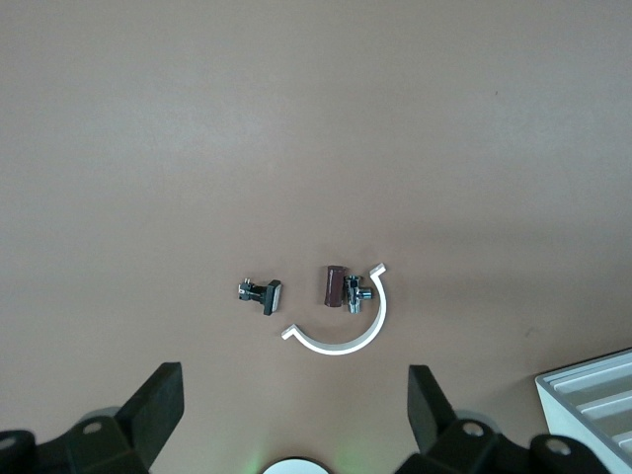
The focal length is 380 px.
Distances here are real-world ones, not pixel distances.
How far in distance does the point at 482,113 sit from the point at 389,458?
1.956 feet

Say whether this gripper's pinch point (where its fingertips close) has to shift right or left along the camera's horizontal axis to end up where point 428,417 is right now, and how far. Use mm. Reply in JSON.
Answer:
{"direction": "right", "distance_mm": 45}

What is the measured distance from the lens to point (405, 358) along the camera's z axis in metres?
0.637

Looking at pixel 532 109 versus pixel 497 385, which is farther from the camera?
pixel 497 385

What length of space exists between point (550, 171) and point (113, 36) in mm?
682

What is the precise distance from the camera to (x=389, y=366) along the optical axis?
0.640 metres

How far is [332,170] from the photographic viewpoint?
1.915 feet

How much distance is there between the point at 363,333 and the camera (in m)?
0.629

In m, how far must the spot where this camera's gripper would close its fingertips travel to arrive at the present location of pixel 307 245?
0.445

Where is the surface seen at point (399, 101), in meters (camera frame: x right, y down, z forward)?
(0.118, -0.207, 0.563)

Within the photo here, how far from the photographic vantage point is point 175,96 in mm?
569

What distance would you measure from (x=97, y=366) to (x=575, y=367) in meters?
0.802

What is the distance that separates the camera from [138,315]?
2.080ft

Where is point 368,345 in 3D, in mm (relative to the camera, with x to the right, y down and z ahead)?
(82, 172, 634)

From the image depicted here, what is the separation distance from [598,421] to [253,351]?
52.8cm

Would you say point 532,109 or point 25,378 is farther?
point 25,378

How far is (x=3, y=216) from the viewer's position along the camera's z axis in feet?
1.995

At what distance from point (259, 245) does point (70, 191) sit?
30.9cm

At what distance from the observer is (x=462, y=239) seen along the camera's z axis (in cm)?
59.8

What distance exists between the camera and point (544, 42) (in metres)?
0.544

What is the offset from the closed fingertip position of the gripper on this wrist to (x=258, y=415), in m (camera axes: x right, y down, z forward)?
(-0.096, 0.240, 0.498)

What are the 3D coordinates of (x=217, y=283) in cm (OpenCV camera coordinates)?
(-16.4, 6.9, 62.1)

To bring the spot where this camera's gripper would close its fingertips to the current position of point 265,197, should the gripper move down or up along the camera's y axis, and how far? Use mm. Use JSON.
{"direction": "up", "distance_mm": 129}

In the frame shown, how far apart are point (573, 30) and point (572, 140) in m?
0.153
